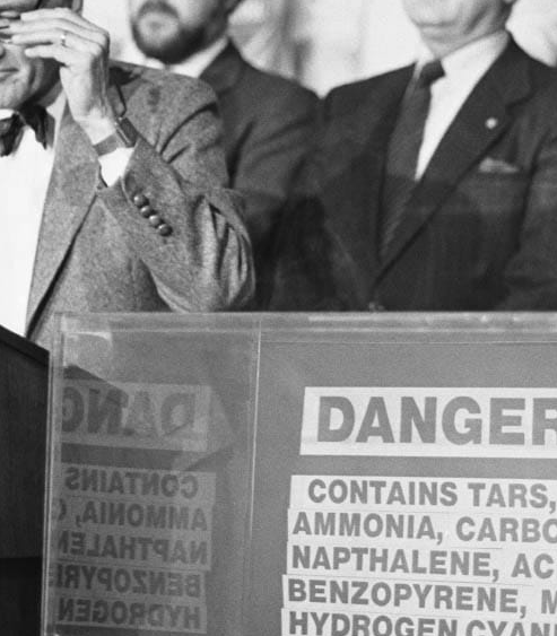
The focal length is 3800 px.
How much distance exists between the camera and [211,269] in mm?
4721

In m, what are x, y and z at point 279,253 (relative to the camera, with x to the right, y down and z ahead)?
(0.00, -0.14, 8.05)

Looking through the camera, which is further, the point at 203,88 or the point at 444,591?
the point at 203,88

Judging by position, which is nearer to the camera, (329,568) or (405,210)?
(329,568)

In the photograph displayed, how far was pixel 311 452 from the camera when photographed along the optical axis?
3.63 metres

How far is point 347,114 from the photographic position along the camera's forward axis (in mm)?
8094

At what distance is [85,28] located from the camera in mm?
4715

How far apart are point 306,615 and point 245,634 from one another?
3.1 inches

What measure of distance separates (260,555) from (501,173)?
154 inches

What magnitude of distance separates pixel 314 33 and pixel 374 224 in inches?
32.3

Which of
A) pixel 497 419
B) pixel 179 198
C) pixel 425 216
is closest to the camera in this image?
pixel 497 419

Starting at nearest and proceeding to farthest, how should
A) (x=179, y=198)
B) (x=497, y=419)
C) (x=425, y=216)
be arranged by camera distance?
(x=497, y=419)
(x=179, y=198)
(x=425, y=216)

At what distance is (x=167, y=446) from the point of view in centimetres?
379

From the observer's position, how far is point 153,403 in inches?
150

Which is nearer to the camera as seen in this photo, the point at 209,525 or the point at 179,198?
the point at 209,525

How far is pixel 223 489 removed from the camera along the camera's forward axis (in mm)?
3707

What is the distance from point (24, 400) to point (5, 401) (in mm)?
68

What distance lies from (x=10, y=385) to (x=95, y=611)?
44 centimetres

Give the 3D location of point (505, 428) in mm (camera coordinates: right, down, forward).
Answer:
(209, 102, 3483)

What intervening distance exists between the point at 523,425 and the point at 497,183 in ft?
13.3

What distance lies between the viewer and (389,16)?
8.17m

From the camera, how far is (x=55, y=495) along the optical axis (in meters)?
3.86

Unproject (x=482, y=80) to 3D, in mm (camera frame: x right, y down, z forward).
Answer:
(414, -480, 7684)
